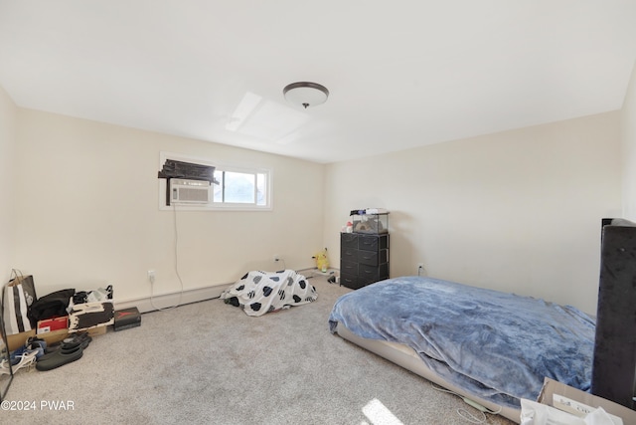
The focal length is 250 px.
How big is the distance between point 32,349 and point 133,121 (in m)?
2.42

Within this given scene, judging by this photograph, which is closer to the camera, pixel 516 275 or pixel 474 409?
pixel 474 409

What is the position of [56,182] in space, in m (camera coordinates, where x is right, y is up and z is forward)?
(-2.87, 0.33, 2.72)

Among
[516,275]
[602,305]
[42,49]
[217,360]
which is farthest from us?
[516,275]

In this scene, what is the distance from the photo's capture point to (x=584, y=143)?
8.68 ft

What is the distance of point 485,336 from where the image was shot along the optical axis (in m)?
1.78

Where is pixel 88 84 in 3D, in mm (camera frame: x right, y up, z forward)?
(-1937, 1084, 2098)

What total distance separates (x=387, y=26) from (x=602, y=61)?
1.59 metres

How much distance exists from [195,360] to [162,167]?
8.11 feet

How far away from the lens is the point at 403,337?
2.03m

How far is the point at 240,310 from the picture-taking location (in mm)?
3324

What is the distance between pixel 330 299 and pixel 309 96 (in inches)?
112

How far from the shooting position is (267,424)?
5.01ft

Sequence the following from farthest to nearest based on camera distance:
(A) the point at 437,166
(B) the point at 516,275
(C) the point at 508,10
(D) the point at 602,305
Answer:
(A) the point at 437,166
(B) the point at 516,275
(C) the point at 508,10
(D) the point at 602,305

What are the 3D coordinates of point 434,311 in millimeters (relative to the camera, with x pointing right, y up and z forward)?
(1032, -870, 2193)

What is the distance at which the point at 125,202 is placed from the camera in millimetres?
3113

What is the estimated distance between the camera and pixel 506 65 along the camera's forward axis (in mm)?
1759

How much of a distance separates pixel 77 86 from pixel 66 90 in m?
0.18

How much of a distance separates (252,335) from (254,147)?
9.16 ft

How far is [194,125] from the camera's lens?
3057 mm

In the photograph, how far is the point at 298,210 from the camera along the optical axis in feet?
16.2

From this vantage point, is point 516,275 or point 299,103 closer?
point 299,103

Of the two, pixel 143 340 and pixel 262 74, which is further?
pixel 143 340
